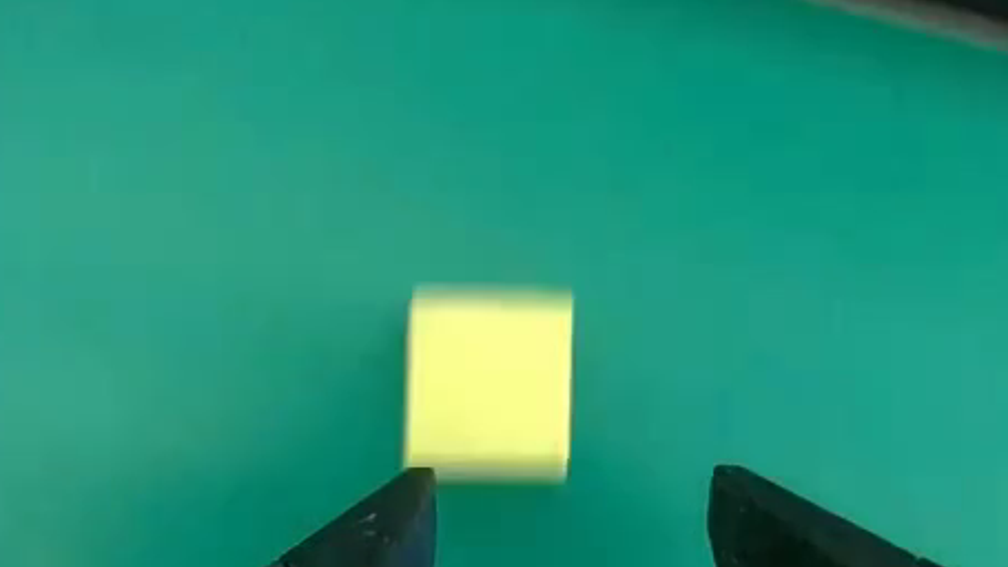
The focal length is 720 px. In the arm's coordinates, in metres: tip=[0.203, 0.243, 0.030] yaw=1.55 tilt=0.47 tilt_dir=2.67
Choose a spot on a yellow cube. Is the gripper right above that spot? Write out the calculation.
Yellow cube: pixel (490, 384)
Going straight down, the gripper lands at: (522, 495)
Offset right in the image ≈ -0.009 m
Offset up in the image ≈ 0.021 m
Image right, in the arm's axes = (cos(yaw), sin(yaw)) = (cos(1.55), sin(1.55)) = (0.021, 1.000)
Image up, in the arm's axes = (-sin(yaw), cos(yaw)) = (-1.000, 0.021)
Move = offset right × image right + offset up × image up = -0.009 × (0.021, 1.000) + 0.021 × (-1.000, 0.021) = (-0.021, -0.009) m
Goal = tip + move = (0.203, 0.243) + (-0.021, -0.009) = (0.182, 0.234) m
Length of the move = √((-0.021)² + (-0.009)²) = 0.023 m
Lined up (within 0.02 m)? 0.023 ≥ 0.02, so no
